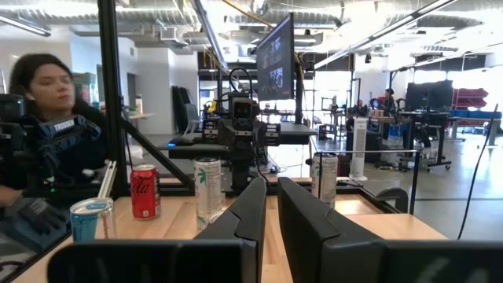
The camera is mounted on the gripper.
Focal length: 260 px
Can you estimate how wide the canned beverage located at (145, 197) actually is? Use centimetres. 5.9
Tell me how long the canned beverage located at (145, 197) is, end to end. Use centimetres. 12.7
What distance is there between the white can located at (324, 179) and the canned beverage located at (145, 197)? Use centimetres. 40.0
